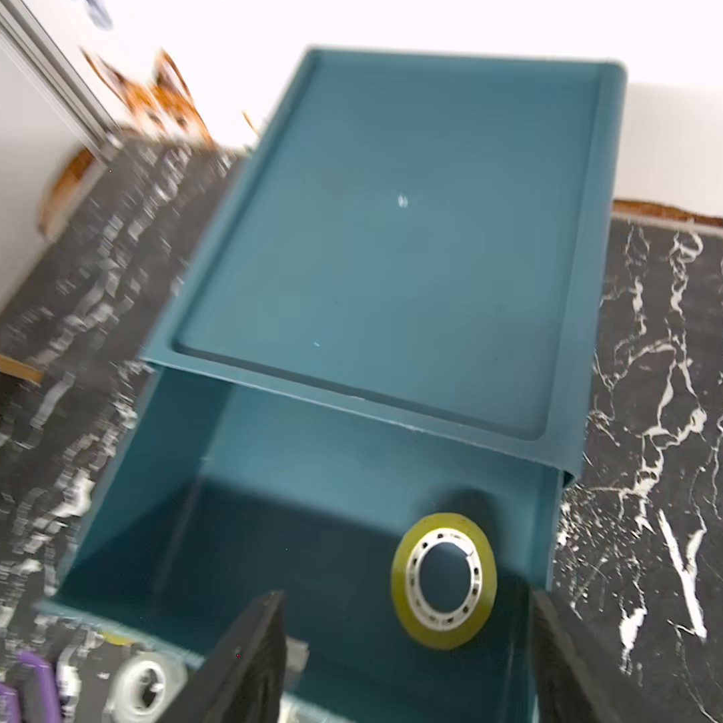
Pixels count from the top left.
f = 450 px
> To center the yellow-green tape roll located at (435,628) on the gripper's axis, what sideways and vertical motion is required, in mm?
Move 10 millimetres right and 91 millimetres down.
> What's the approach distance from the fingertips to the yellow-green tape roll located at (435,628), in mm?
Around 60 millimetres forward.
